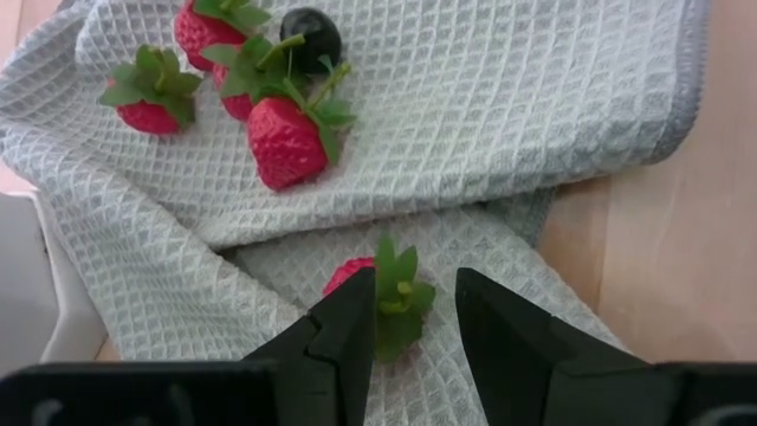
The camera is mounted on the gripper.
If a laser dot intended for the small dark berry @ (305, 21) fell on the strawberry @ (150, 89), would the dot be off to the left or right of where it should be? left
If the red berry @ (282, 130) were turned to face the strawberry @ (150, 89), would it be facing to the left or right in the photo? left
